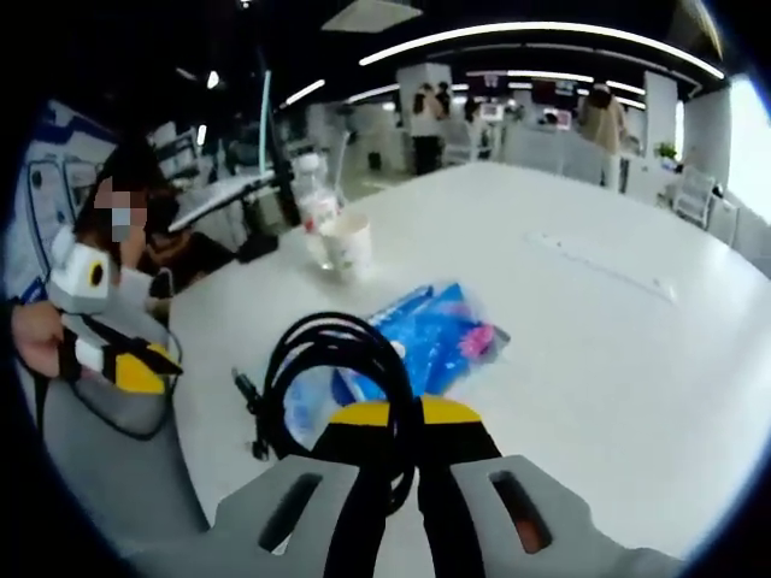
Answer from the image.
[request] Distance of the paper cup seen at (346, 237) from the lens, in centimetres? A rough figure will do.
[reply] 30 centimetres.
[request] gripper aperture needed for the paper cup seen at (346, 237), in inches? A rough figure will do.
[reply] 2 inches.
